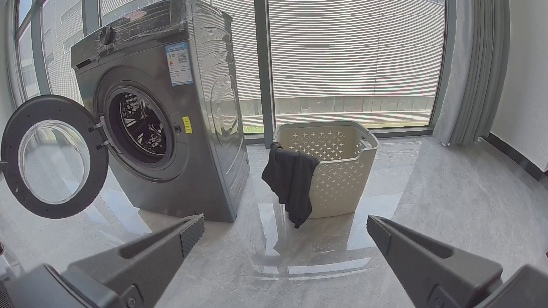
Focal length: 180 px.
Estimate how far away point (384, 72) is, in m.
1.155
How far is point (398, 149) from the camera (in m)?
1.132
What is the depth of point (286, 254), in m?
0.560
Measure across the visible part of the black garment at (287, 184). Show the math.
Real size ≈ 17.2 cm
Endpoints: (261, 176), (309, 192)
Size in the image = √((309 - 261)² + (192 - 176)²) = 51 px
